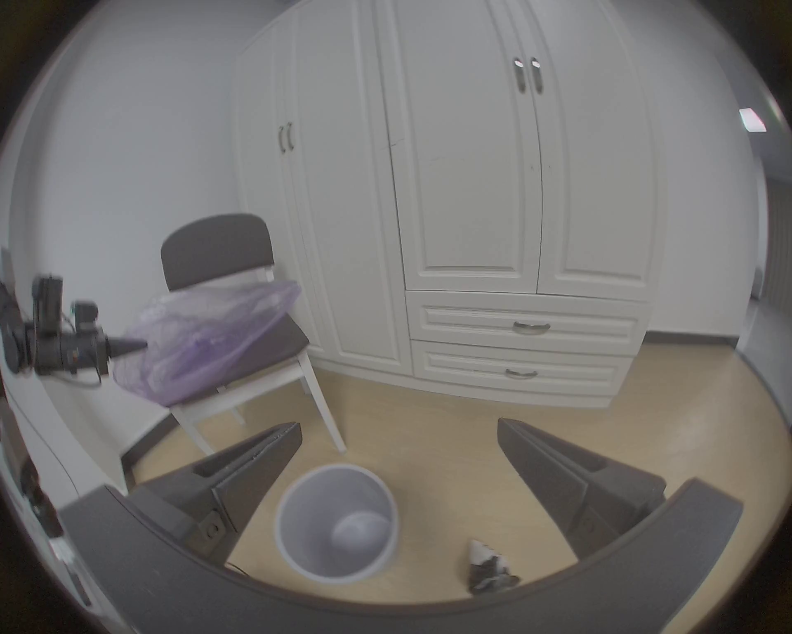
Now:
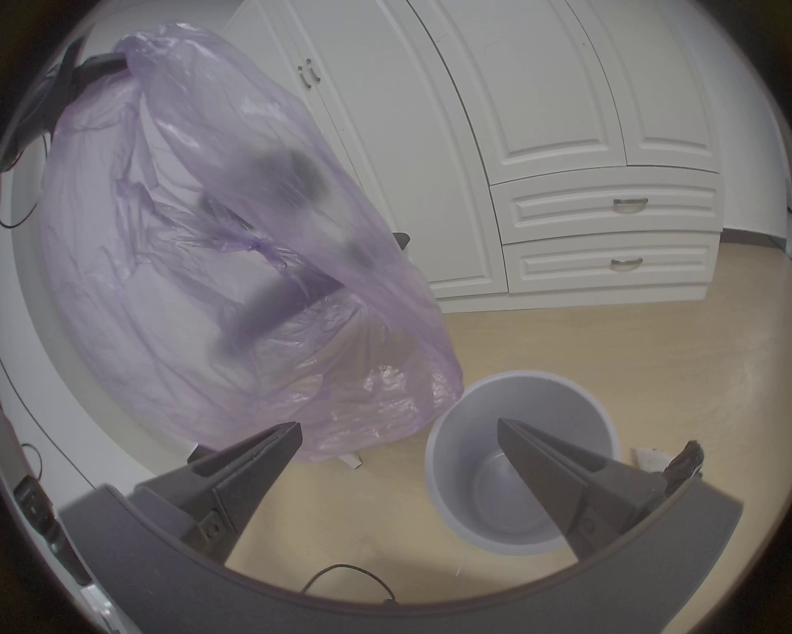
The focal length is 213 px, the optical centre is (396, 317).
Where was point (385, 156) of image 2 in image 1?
[328, 241]
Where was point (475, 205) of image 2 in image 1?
[392, 302]
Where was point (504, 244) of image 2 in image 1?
[412, 339]
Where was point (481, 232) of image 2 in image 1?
[394, 325]
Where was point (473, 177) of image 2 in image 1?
[393, 280]
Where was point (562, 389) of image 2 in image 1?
[380, 488]
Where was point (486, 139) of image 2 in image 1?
[409, 250]
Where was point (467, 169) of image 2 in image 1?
[390, 272]
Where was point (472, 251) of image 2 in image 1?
[386, 338]
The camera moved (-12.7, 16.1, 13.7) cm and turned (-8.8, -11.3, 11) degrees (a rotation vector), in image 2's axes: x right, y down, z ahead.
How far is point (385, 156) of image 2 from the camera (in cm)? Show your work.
Same point in image 1: (328, 241)
Lens distortion: too large to triangulate
Depth by eye ≈ 57.2 cm
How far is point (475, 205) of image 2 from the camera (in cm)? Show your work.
Same point in image 1: (392, 302)
Lens distortion: too large to triangulate
Depth by eye ≈ 56.7 cm
